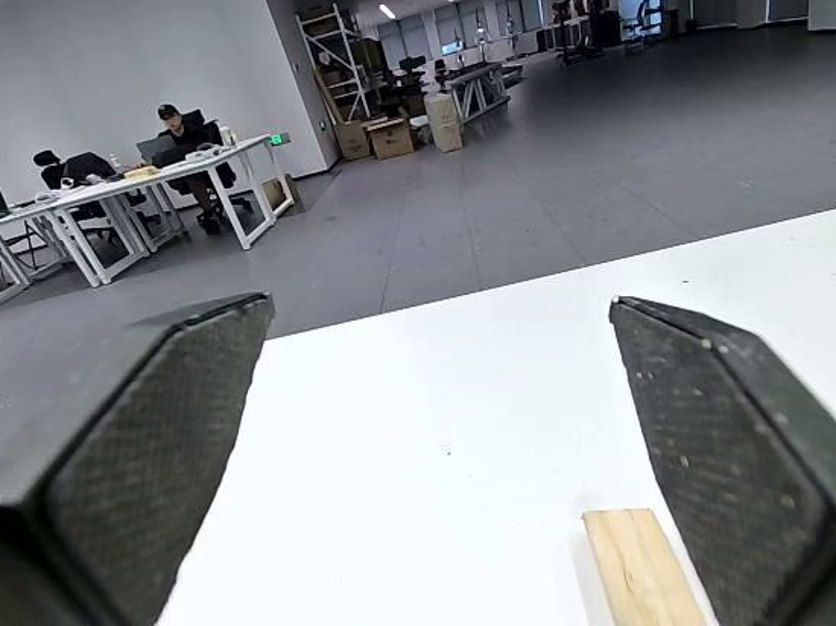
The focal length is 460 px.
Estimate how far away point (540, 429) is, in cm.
33.8
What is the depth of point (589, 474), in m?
0.296
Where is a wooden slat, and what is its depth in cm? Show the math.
Pixel: (645, 584)
Opposite edges: (603, 582), (675, 558)
Apparent size = √((675 − 603)² + (582 − 558)²) = 76 px
True size ≈ 3.7 cm
Depth = focal length × true size ÷ apparent size = 460 × 3.7 ÷ 76 = 22.4 cm
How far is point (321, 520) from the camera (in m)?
0.318
